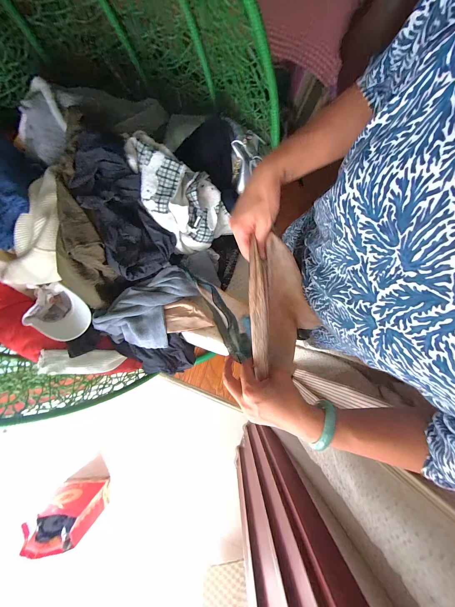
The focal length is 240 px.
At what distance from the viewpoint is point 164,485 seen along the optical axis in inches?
59.68

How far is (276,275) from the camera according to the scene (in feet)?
1.32

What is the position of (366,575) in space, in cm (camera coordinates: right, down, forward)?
(27.1, 53.3, 46.8)

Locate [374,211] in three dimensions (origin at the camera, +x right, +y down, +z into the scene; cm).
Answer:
(13.2, -8.2, 21.4)

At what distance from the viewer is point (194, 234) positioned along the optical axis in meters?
0.76

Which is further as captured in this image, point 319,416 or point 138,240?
point 138,240

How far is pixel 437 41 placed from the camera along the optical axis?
16.9 centimetres

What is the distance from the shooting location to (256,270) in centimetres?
37.0

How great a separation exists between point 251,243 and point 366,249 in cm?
16.4

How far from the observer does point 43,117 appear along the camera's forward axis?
2.127 feet

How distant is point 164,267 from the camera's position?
76.3cm

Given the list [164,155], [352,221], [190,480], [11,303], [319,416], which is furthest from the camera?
[190,480]

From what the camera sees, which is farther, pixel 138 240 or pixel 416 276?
pixel 138 240

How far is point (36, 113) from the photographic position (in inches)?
25.47

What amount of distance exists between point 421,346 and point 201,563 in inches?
60.65

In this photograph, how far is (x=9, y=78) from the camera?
2.232 feet

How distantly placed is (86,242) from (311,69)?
1396 mm

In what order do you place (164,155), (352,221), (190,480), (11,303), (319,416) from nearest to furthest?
1. (352,221)
2. (319,416)
3. (164,155)
4. (11,303)
5. (190,480)

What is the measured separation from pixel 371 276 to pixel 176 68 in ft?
3.08

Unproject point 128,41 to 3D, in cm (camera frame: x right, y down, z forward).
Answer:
(-29.3, -77.0, 70.5)

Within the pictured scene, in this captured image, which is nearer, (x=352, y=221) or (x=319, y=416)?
(x=352, y=221)

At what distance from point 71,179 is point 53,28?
1.341ft

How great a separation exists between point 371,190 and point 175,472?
6.165ft
